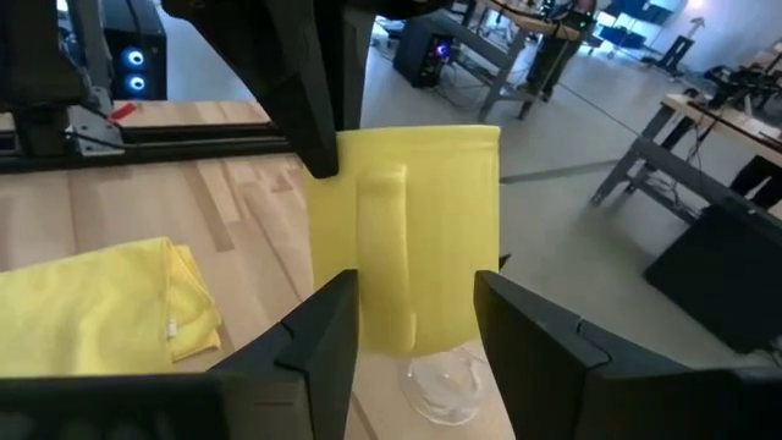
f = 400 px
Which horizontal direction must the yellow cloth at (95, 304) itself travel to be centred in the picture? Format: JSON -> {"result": "right"}
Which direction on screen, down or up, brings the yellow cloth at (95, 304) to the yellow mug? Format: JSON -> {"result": "up"}
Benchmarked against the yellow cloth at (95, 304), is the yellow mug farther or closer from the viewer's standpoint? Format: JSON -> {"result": "closer"}
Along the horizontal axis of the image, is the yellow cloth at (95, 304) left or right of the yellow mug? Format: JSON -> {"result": "left"}
